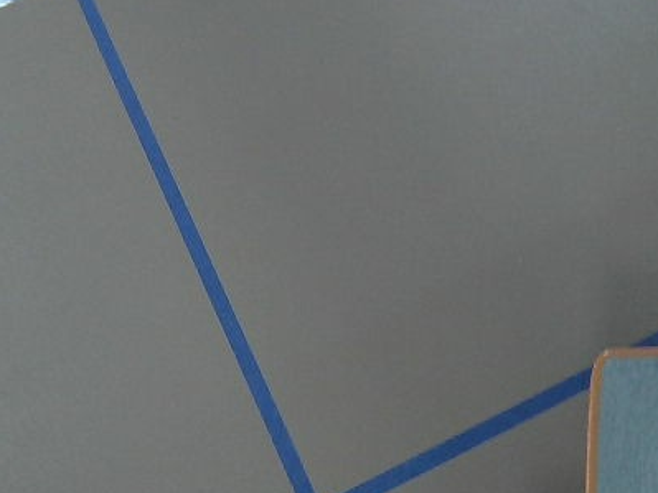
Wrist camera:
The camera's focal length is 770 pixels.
Query: How far does the surface at (568, 183) lie from the point of view of this shot? [cm] Leave out the unit.
Result: 45.4
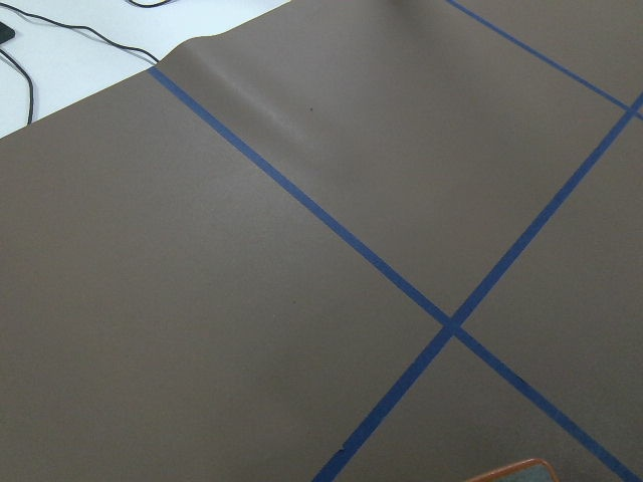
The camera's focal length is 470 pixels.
Query: How far does the surface at (606, 21) lie from the point of view of this shot? [cm] Leave out the unit.
Result: 67.0
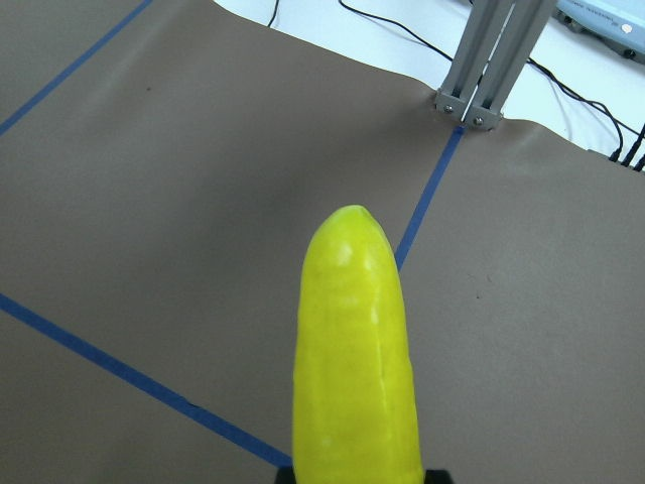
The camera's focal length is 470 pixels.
Query: How far does the surface at (375, 151) lie from the point of view of this shot? [cm] Leave out the unit.
Result: 46.7
